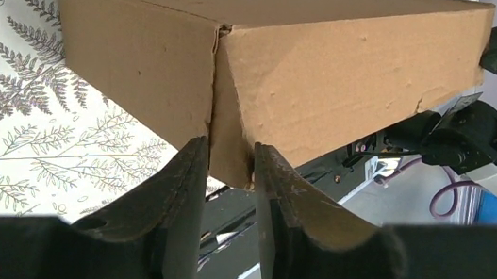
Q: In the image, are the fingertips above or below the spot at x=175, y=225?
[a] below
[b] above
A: b
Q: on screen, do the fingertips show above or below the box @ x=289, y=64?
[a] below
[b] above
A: a
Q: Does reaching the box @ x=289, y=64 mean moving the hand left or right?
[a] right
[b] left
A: a
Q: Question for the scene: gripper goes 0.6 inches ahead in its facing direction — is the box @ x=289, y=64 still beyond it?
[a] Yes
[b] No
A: a
